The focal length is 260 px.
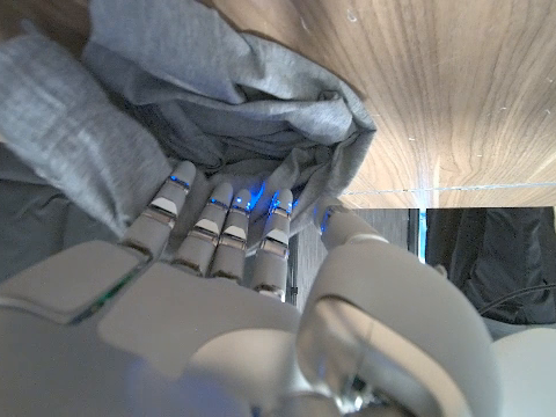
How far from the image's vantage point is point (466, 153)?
1.085ft

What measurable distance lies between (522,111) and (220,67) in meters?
0.246

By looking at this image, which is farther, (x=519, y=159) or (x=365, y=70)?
(x=519, y=159)

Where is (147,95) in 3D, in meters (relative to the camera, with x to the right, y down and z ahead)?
(-0.078, -0.062, 0.146)

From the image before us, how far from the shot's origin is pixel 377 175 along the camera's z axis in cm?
43.0

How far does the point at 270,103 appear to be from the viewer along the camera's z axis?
0.165m

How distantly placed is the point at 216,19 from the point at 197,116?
2.20 inches

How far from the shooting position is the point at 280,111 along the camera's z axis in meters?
0.166

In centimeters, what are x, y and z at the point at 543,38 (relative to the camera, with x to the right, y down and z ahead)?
(14.2, -8.5, 15.9)

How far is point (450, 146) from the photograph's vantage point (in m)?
0.310

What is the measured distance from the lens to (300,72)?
16.7 cm

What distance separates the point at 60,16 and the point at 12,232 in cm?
35.7

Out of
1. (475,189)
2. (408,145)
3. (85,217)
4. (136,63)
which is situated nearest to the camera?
(136,63)

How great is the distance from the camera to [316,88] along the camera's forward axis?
0.582 ft

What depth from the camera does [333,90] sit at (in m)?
0.180

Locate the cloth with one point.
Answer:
(220, 81)

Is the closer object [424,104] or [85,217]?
[424,104]
